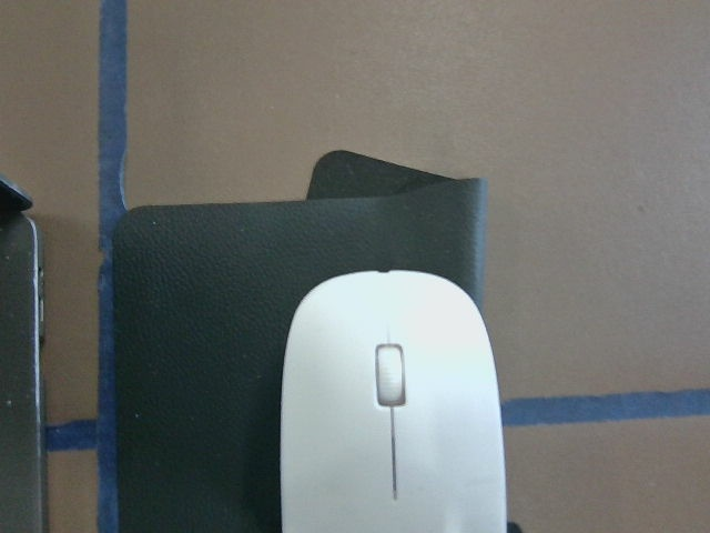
At which pixel can you see the white mouse, and how far away, in cm?
Answer:
x=388, y=399, 15 centimetres
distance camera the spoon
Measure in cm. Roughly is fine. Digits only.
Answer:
Not visible.
